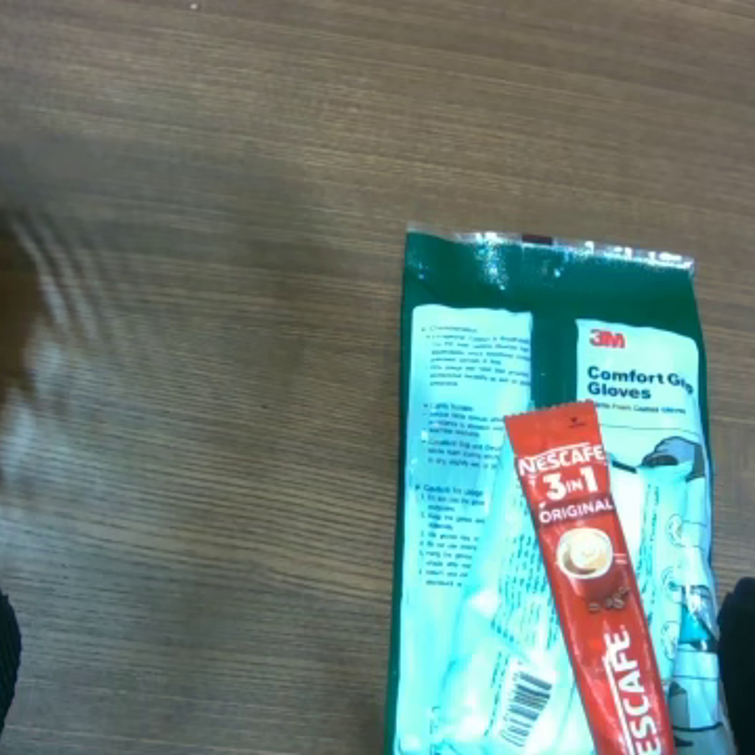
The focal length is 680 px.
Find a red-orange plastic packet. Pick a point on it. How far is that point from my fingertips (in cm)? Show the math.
Where the fingertips would meet: at (366, 620), depth ~ 9.5 cm
Red-orange plastic packet: at (554, 433), depth ~ 23.8 cm
Ahead = object depth - fingertip depth = 23.8 - 9.5 = 14.3 cm
Right of the fingertips ~ 6.4 cm
Down from the fingertips ~ -1.5 cm
Total distance = sqrt(ahead**2 + right**2 + down**2) = sqrt(14.3**2 + 6.4**2 + (-1.5)**2) = 15.7 cm
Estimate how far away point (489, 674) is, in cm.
22.6
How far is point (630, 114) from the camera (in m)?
0.357
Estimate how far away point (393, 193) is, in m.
0.326
